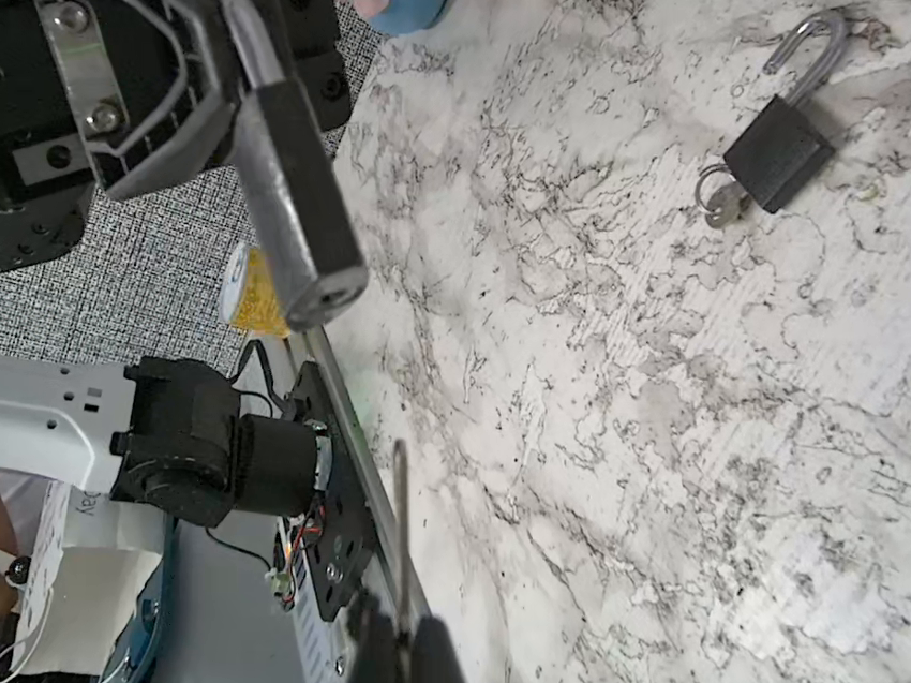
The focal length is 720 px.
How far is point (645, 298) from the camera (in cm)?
30.1
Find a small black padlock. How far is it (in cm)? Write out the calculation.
Location: (777, 151)
Endpoints: (761, 111), (833, 151)
Size in pixels = √((833 − 761)² + (151 − 111)²) = 82 px
Real size ≈ 3.0 cm
Distance = focal length × real size / size in pixels = 720 × 3.0 / 82 = 26.3 cm
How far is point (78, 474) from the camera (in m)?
0.439
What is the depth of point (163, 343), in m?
0.803
